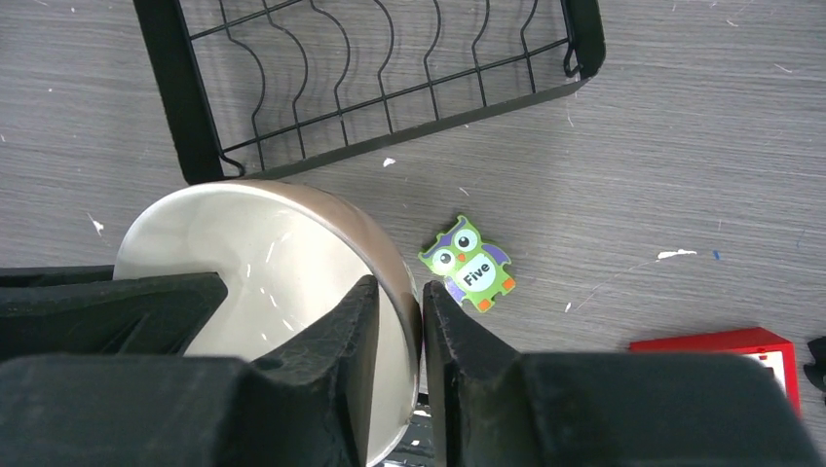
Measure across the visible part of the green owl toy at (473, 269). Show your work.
Physical size: about 6.3 cm
Endpoints: (439, 234), (496, 293)
Apparent size = sqrt((496 - 439)^2 + (293 - 234)^2) = 82 px
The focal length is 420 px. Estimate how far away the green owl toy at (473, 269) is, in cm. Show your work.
Distance = focal length * physical size / apparent size = 420 * 6.3 / 82 = 32.3 cm
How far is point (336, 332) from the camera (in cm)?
9.3
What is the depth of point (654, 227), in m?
0.319
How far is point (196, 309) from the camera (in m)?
0.170
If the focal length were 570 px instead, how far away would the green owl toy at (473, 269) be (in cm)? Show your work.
Distance = focal length * physical size / apparent size = 570 * 6.3 / 82 = 43.8 cm
